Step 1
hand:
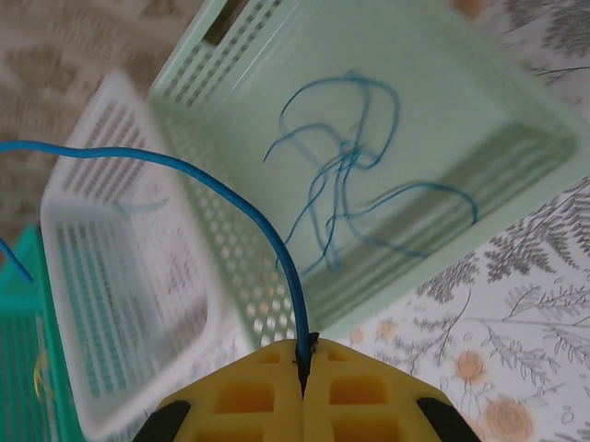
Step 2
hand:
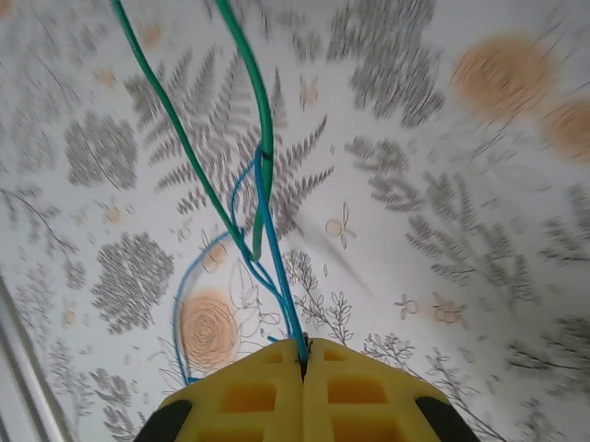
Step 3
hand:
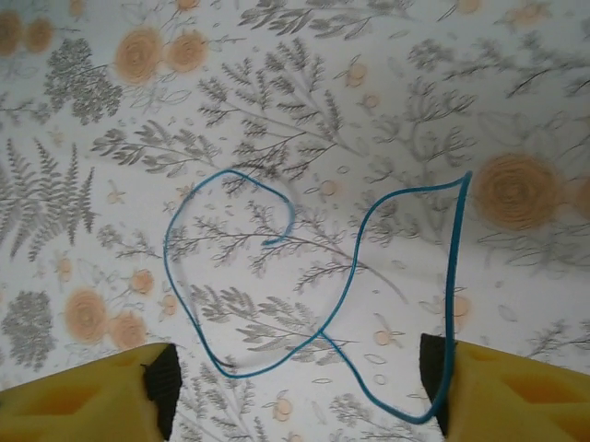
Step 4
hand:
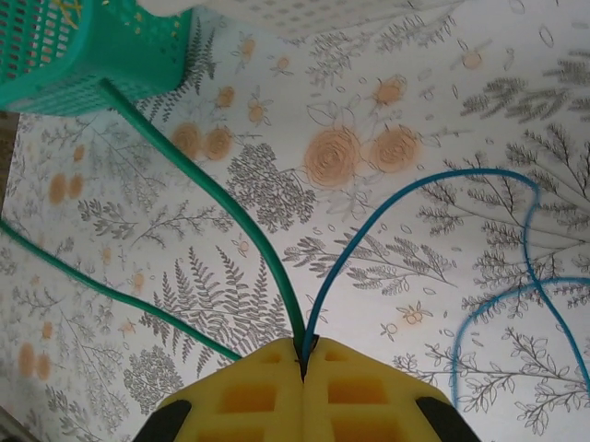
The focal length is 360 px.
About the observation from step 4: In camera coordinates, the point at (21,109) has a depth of 35 cm.
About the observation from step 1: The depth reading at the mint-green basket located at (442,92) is 29 cm.
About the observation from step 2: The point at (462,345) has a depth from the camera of 16 cm.
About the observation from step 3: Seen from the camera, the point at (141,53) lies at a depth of 26 cm.
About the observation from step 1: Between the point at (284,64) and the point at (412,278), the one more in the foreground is the point at (412,278).
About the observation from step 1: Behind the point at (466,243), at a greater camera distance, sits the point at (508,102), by 4 cm.
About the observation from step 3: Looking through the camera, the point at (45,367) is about 27 cm away.
